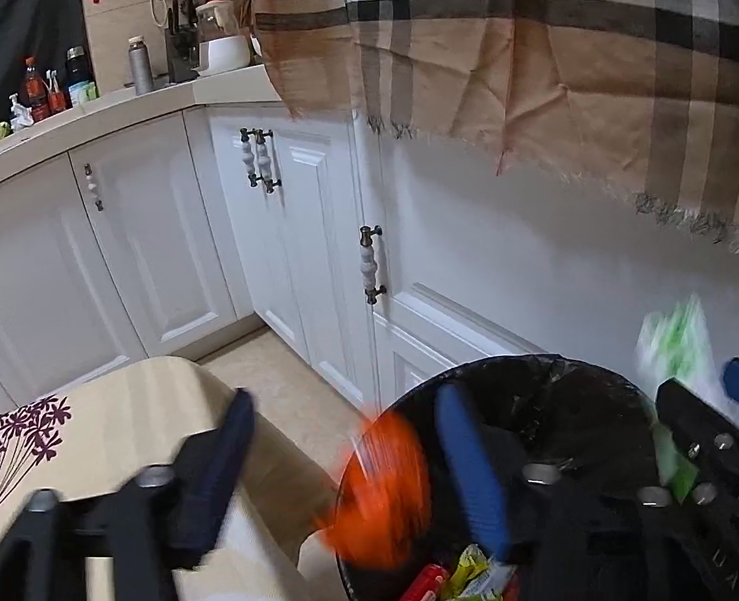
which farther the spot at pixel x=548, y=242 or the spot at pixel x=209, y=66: spot at pixel x=209, y=66
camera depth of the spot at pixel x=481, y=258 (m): 0.413
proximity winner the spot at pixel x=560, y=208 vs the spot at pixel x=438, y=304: spot at pixel x=560, y=208
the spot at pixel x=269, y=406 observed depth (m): 1.006
